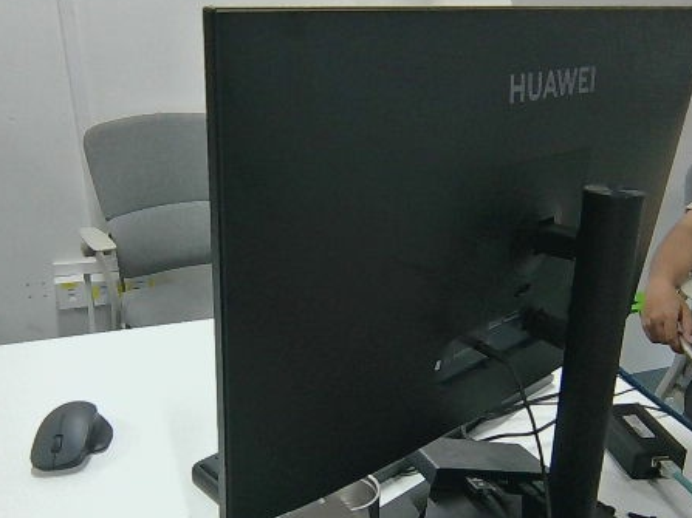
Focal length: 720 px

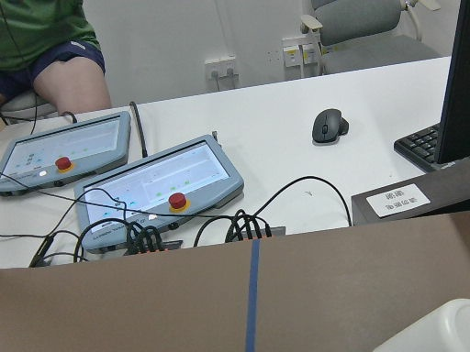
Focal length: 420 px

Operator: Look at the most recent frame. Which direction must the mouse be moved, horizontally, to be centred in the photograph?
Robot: left
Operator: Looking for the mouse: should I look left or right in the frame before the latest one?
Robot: left
